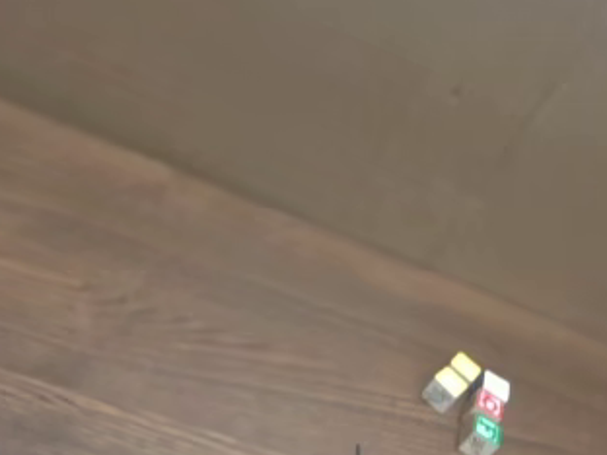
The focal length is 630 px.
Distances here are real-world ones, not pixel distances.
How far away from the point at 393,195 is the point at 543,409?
1.046ft

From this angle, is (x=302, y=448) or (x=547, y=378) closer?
(x=302, y=448)

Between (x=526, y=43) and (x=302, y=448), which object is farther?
(x=526, y=43)

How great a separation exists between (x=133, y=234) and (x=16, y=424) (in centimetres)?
26.0

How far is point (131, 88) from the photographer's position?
77.4cm

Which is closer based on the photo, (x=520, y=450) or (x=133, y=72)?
(x=520, y=450)

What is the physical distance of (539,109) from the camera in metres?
0.751

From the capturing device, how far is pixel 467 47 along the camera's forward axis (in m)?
0.717

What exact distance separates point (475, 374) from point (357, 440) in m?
0.177

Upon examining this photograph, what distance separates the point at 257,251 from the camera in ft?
2.433

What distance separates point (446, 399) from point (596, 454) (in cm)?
21.8

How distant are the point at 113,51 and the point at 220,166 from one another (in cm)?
18.5

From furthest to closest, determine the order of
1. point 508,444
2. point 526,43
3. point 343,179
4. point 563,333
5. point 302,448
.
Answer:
point 563,333, point 343,179, point 526,43, point 508,444, point 302,448

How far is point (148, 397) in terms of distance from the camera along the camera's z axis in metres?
0.519

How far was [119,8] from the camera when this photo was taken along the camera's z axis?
2.387 feet

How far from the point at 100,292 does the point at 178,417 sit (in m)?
0.147

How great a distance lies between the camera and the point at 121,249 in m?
0.648

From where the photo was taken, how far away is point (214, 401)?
545 millimetres

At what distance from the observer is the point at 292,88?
75.8cm

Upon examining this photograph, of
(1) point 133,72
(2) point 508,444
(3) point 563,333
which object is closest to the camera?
(2) point 508,444

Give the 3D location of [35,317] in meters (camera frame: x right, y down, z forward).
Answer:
(-0.226, 0.077, 0.536)

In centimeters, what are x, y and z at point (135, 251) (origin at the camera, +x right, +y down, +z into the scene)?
(-17.3, 2.5, 65.4)

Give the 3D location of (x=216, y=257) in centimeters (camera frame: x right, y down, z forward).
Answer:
(-9.6, 3.4, 70.3)
